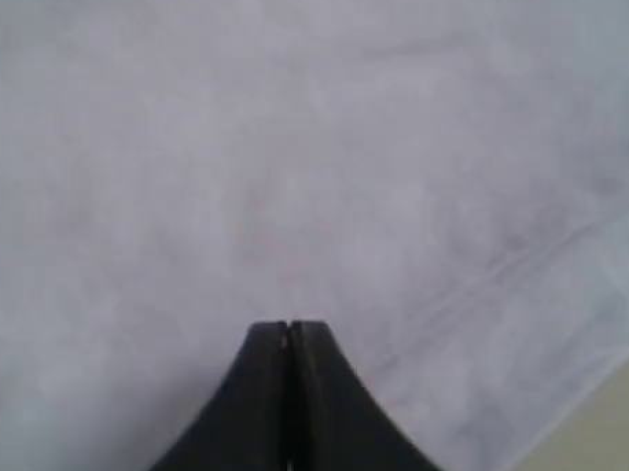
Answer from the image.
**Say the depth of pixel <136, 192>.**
It's about 0.139 m away.

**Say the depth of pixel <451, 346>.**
It's about 0.144 m away.

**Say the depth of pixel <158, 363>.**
It's about 0.143 m away.

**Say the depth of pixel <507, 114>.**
It's about 0.136 m away.

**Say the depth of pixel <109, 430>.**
It's about 0.144 m away.

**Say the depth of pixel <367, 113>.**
It's about 0.137 m away.

